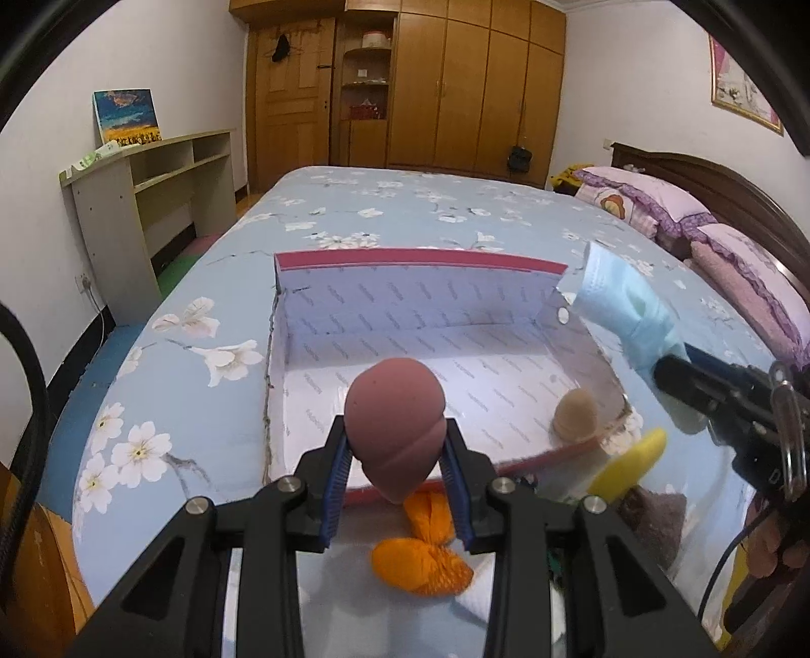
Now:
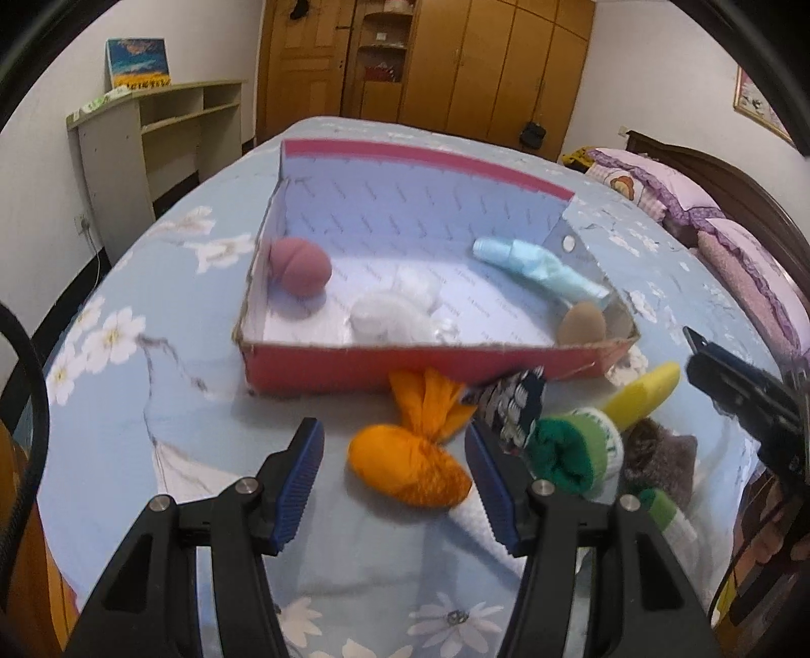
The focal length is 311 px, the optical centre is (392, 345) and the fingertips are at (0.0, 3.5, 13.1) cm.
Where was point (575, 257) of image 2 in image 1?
[570, 330]
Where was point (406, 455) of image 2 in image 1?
[419, 562]
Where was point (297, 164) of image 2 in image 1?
[293, 276]
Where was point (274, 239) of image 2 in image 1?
[280, 356]
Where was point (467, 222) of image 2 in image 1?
[463, 309]
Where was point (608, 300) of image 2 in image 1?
[601, 377]
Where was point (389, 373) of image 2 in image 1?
[400, 500]
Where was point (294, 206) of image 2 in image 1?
[295, 313]
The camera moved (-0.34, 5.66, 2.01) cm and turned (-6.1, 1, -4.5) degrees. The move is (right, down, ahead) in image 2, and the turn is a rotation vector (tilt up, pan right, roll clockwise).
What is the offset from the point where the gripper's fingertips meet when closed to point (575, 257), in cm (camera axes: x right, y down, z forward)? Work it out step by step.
In image 1: (570, 330)
Lens distortion: too large to triangulate
Depth by eye ≈ 26.4 cm
Right of the camera ≈ 18.4 cm
Down from the camera ≈ -8.9 cm
Offset = (right, down, depth) − fingertips = (18.4, -8.9, 26.4) − (0.0, 3.5, 13.1) = (18.4, -12.4, 13.3) cm
Between the fingers? no
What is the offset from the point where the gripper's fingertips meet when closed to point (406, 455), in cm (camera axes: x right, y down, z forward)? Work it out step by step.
In image 1: (419, 562)
Lens distortion: too large to triangulate
Depth by eye ≈ 13.3 cm
Right of the camera ≈ 0.7 cm
Down from the camera ≈ 4.9 cm
Offset = (right, down, depth) − fingertips = (0.7, 4.9, 13.3) − (0.0, 3.5, 13.1) = (0.7, 1.4, 0.2) cm
Between the fingers? maybe
